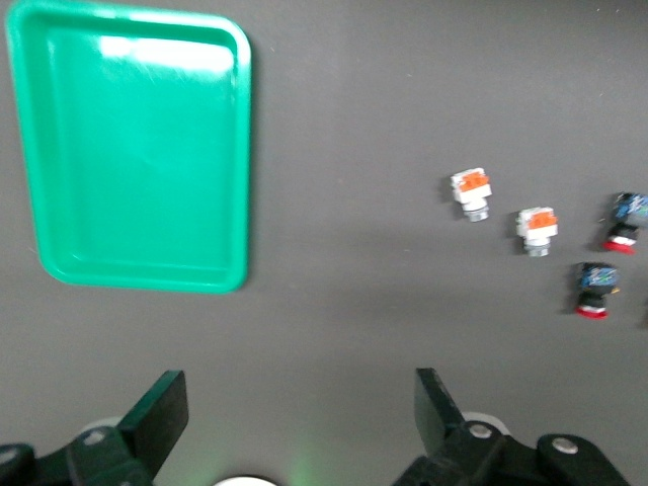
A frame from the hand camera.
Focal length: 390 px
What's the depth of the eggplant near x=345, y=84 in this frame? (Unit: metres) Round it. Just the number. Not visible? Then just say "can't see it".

can't see it

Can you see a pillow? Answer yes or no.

no

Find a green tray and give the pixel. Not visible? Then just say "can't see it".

x=133, y=151

